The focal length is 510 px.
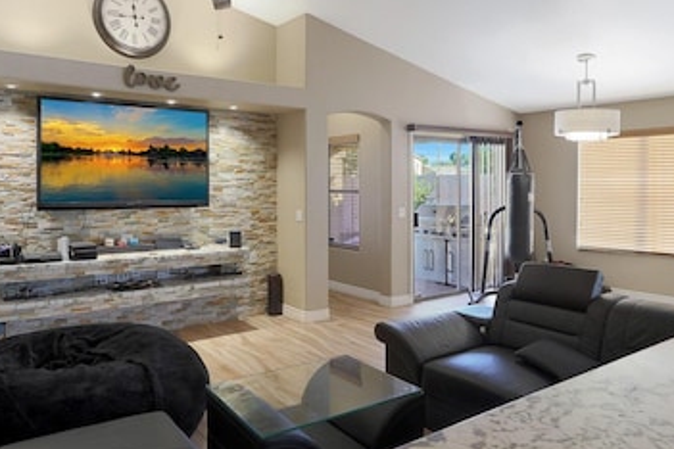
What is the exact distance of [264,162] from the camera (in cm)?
585

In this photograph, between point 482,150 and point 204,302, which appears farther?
point 482,150

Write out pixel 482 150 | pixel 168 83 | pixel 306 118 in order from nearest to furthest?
pixel 168 83
pixel 306 118
pixel 482 150

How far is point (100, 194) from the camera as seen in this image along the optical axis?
4767mm

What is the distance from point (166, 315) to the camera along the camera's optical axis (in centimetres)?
531

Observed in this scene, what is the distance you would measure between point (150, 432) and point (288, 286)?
3.55 metres

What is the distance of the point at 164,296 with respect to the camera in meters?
4.89

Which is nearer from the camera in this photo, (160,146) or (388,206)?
(160,146)

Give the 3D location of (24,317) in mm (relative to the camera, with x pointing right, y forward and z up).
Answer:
(-2598, 4229, -756)

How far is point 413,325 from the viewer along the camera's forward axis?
11.1 ft

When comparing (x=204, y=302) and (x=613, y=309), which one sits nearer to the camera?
(x=613, y=309)

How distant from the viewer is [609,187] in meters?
6.65

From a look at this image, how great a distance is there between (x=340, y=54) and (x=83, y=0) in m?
2.60

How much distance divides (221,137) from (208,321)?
201 cm

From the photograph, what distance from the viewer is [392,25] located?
5281 millimetres

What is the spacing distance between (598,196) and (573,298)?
4.06 metres

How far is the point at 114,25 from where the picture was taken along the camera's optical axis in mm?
4733

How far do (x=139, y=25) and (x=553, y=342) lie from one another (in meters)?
4.55

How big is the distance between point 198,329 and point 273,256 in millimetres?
1172

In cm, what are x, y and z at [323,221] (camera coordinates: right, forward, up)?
(-15, 558, 5)

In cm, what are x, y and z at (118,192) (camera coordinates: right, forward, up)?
(-211, 485, 32)

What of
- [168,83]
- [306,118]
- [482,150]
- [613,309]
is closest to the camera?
[613,309]

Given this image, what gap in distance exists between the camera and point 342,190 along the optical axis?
7.36 m
